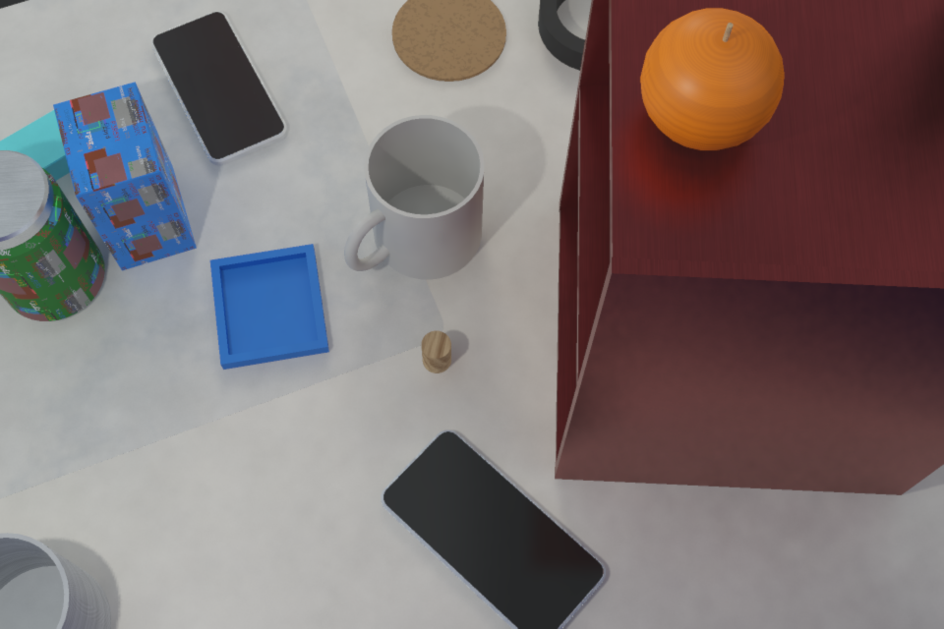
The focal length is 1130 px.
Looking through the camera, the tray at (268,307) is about 88.6cm away.
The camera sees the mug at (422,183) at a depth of 92.8cm.
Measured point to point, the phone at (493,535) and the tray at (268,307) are 25.1cm apart.
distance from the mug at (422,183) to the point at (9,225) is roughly 32.0cm
